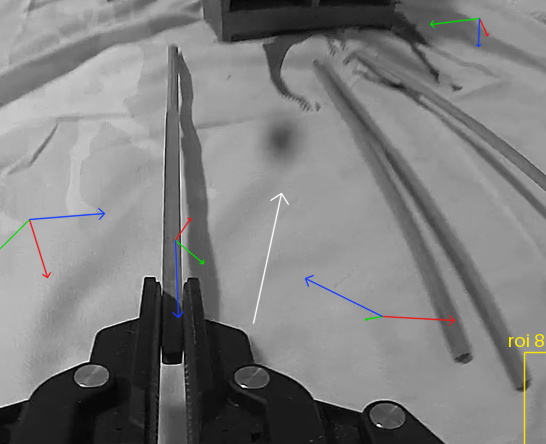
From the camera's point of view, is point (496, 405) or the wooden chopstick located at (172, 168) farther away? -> wooden chopstick located at (172, 168)
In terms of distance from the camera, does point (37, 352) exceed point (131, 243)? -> Nope.
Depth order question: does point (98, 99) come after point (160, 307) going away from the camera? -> Yep.
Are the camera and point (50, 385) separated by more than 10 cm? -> Nope.
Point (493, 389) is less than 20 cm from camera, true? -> Yep.
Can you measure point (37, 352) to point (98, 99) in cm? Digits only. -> 15.2
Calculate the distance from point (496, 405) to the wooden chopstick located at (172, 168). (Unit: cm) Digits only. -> 16.2
